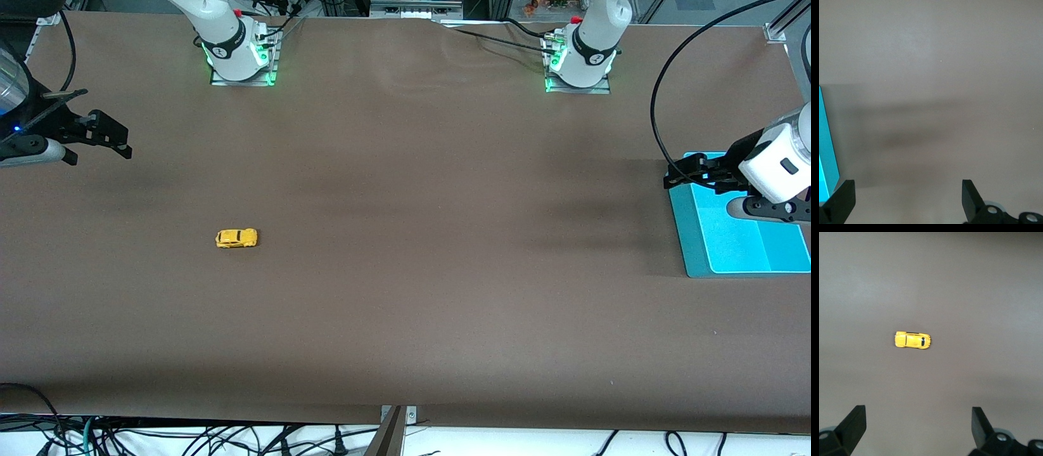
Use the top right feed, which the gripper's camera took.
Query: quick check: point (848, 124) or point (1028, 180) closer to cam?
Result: Point (848, 124) is nearer the lens.
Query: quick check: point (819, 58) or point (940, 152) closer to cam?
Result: Point (819, 58) is nearer the lens.
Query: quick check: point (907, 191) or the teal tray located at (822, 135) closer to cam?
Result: The teal tray located at (822, 135) is nearer the lens.
